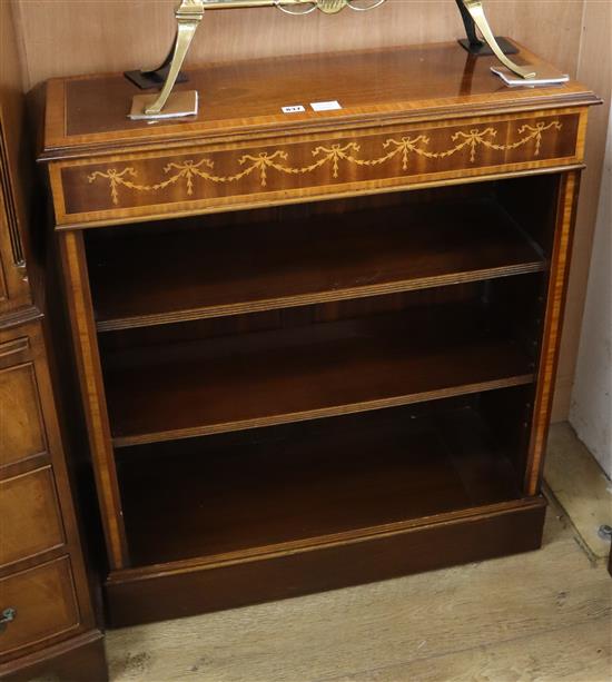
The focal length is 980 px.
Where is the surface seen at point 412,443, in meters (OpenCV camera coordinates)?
(0.23, 0.22, 2.08)

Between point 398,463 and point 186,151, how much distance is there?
894 millimetres

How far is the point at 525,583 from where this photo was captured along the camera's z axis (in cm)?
190

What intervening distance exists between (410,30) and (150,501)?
1028mm

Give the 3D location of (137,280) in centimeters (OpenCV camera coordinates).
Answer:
(-28, -10, 164)

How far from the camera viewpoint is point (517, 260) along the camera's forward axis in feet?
5.48

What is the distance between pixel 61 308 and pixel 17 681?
0.68 meters

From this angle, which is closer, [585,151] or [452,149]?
[452,149]

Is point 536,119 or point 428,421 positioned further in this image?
point 428,421

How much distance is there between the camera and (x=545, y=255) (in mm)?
1667

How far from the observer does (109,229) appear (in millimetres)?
1781

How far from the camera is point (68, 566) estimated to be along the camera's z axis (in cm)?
159

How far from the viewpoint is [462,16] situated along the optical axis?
166 cm

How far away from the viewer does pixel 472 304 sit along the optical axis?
2.02 metres

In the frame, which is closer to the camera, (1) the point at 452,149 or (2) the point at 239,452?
(1) the point at 452,149

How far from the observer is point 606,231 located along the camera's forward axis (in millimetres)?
2025

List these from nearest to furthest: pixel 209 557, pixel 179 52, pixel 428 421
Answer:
pixel 179 52, pixel 209 557, pixel 428 421

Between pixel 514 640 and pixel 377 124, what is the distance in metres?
0.97

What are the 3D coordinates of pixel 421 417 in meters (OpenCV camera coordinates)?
(0.25, 0.17, 2.15)

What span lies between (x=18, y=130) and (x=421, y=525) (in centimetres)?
101

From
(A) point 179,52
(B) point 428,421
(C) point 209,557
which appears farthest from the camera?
(B) point 428,421

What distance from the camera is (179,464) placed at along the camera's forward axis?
2039mm

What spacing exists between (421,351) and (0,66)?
908 mm
